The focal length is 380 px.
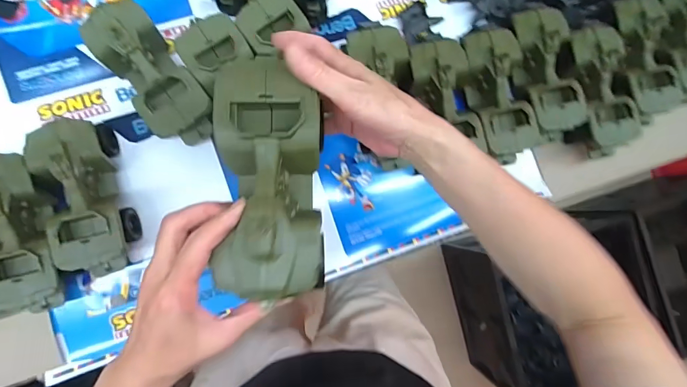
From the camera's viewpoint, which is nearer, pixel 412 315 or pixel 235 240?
pixel 235 240

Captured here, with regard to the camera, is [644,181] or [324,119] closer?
[324,119]

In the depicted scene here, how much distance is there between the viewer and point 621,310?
0.931ft

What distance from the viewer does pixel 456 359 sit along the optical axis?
1.25m

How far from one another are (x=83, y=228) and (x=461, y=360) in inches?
45.89

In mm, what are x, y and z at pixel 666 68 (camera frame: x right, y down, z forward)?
(464, -180, 542)

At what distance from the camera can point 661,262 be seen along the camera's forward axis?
136.3 centimetres

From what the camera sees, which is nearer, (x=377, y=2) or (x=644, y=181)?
(x=377, y=2)

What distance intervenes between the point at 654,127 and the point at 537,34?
2.086ft

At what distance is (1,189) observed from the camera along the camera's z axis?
421 mm

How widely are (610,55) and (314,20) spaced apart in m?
0.41

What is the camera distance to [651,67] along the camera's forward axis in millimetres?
536

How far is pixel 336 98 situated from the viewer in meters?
0.27

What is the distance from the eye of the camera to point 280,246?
0.26 meters

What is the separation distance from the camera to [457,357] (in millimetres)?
1248

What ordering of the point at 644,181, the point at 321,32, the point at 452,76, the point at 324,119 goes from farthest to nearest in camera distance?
the point at 644,181 > the point at 321,32 > the point at 452,76 > the point at 324,119

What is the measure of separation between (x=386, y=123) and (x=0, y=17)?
558 millimetres

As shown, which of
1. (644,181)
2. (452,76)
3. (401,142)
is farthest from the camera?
(644,181)

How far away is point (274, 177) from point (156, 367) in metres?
0.15

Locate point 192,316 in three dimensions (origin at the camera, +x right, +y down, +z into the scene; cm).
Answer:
(-10.2, 8.3, 25.5)

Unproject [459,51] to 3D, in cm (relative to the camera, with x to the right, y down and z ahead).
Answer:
(15.6, -19.2, 50.7)

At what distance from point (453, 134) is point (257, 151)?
14.7 centimetres

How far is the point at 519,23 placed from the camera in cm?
51.4
